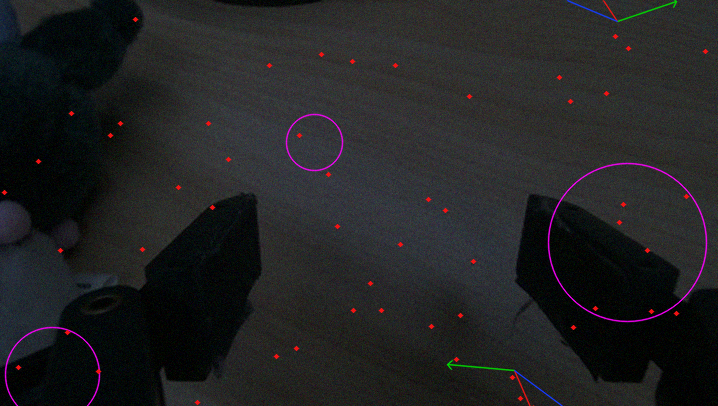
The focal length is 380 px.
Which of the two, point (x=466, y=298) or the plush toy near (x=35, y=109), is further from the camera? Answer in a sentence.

Ranking point (x=466, y=298) and the plush toy near (x=35, y=109) by depth, the farther comes out as point (x=466, y=298).

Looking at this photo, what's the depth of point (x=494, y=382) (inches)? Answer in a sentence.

Seen from the camera, point (x=494, y=382) lies at a depth of 4.4 inches.

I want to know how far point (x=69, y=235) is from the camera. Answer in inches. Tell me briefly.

Looking through the camera, point (x=69, y=235) is about 4.5 inches away.

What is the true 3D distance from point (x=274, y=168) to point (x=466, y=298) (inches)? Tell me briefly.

The 3D distance between point (x=274, y=168) and point (x=466, y=298) comes to 3.1 inches.

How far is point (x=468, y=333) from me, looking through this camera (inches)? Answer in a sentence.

From where the picture was taken, point (x=468, y=333) is about 4.6 inches away.

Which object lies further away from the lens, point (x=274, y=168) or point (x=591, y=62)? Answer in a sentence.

Between point (x=274, y=168) and point (x=591, y=62), the object deeper in the scene is point (x=591, y=62).

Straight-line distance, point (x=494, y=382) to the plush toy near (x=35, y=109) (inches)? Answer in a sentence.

The Euclidean distance from point (x=494, y=382) to the plush toy near (x=35, y=109) measures 5.7 inches.

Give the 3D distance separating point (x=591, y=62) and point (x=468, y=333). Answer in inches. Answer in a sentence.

Taking depth into account, point (x=591, y=62) and point (x=468, y=333) are 5.1 inches apart.

